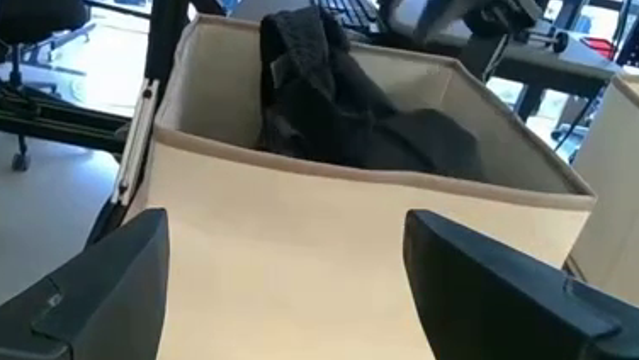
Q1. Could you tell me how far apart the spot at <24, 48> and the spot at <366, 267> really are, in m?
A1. 3.075

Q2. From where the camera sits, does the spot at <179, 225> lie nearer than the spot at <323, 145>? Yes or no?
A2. Yes

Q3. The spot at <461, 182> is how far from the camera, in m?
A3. 0.360

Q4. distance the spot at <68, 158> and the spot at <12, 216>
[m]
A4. 0.514

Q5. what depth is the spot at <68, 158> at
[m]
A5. 2.487

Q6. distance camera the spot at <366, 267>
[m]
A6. 0.397

